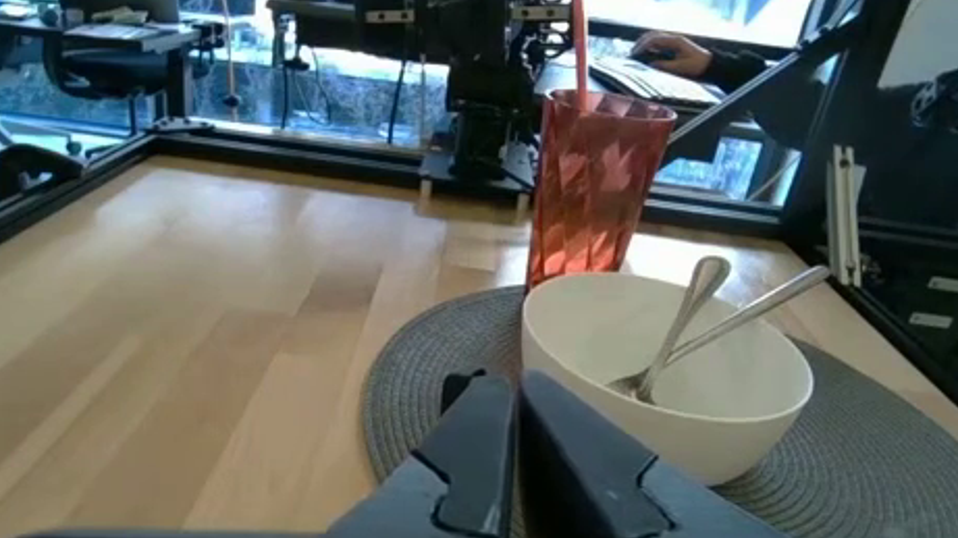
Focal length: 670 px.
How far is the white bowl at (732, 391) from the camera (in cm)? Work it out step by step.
Actual size ≈ 15.7 cm
Edge pixels: (548, 280), (782, 435)
Apparent size = √((782 − 548)² + (435 − 280)²) = 281 px
Depth = focal length × actual size ÷ apparent size = 670 × 15.7 ÷ 281 = 37.4 cm
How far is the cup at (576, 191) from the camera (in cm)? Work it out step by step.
Actual size ≈ 7.7 cm
Edge pixels: (537, 187), (645, 198)
Apparent size = √((645 − 537)² + (198 − 187)²) = 109 px
Depth = focal length × actual size ÷ apparent size = 670 × 7.7 ÷ 109 = 47.3 cm
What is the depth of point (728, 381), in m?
0.40
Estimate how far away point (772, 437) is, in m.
0.34
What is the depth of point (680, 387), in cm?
41.5
